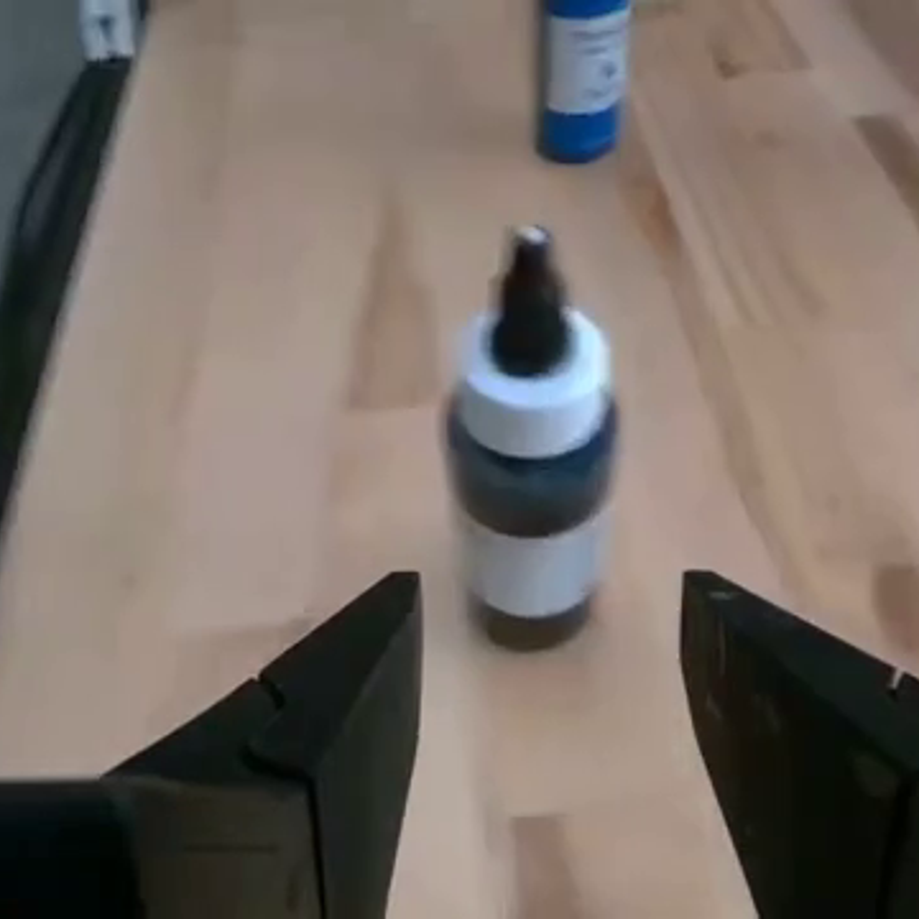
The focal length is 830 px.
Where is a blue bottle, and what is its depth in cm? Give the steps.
Location: (583, 39)
Edge pixels: (539, 81), (624, 81)
Size in pixels = 624 - 539 = 85 px
Physical size: about 3.2 cm
Distance from the camera = focal length * physical size / size in pixels = 830 * 3.2 / 85 = 31.2 cm
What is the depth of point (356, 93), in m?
0.377
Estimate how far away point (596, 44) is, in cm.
29.6
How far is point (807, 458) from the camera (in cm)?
24.8
